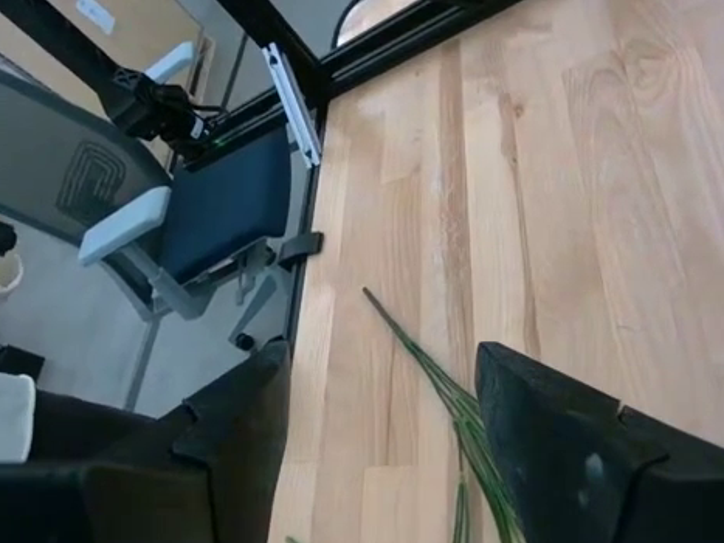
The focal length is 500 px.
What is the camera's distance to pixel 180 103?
0.726 m

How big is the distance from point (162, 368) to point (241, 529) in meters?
2.236

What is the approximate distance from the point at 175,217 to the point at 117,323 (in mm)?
1445

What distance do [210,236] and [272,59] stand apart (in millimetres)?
662

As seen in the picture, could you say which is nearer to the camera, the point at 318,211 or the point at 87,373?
the point at 318,211

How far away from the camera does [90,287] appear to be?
2891 millimetres

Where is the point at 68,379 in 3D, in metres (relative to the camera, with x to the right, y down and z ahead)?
(-1.544, 0.567, 2.534)

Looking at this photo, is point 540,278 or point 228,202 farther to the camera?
point 228,202

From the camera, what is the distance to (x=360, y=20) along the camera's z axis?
27.21 inches

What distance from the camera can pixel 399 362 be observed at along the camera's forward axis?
0.415 m

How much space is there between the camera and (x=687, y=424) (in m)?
0.289

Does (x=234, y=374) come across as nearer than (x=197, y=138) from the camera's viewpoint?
Yes

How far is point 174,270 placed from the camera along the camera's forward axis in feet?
3.981

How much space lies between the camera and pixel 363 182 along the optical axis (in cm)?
54.8

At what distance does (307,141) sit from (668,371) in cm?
44.7

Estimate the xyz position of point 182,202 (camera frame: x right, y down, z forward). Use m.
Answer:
(-0.502, -0.192, 1.371)

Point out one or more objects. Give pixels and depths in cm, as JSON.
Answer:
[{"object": "green stem", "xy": [431, 374], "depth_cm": 39.1}]

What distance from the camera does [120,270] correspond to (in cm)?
116.2
